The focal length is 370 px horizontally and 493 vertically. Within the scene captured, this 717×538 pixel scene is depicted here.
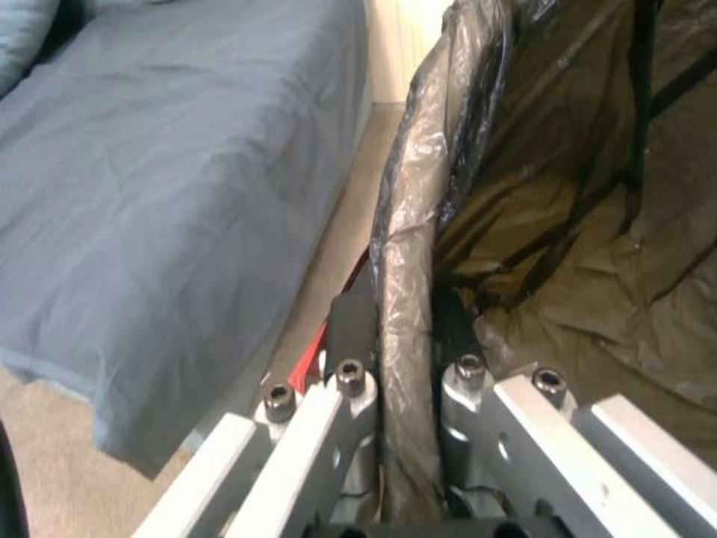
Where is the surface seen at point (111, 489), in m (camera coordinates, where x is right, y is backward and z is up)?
(-0.395, -0.591, -0.258)

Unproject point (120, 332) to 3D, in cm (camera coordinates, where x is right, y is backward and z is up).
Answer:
(-22.8, -35.4, -4.0)

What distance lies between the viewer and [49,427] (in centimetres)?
68.5

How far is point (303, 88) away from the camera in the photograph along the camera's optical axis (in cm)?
58.6

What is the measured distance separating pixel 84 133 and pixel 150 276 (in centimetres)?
34.7

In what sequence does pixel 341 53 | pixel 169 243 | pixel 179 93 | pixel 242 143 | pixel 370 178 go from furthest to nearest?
pixel 370 178 → pixel 341 53 → pixel 179 93 → pixel 242 143 → pixel 169 243

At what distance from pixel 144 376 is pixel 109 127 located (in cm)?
37.5

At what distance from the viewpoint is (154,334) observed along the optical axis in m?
0.371

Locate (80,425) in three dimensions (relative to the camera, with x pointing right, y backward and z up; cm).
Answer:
(-50.8, -67.4, -20.5)

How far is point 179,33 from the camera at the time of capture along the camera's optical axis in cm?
74.0

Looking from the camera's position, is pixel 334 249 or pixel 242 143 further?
pixel 334 249

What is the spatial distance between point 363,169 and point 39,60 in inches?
30.09

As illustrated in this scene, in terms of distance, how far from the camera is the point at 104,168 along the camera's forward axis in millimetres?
511

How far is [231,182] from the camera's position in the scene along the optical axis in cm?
45.9

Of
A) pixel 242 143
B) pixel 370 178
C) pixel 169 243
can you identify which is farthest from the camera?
pixel 370 178

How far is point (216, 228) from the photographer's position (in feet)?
1.426

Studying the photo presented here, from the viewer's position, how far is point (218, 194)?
44.5 centimetres

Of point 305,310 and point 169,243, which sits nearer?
point 169,243

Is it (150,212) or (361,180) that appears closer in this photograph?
(150,212)

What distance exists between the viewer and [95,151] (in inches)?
21.46

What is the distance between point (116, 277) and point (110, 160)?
21.0 centimetres

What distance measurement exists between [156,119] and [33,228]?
0.630ft
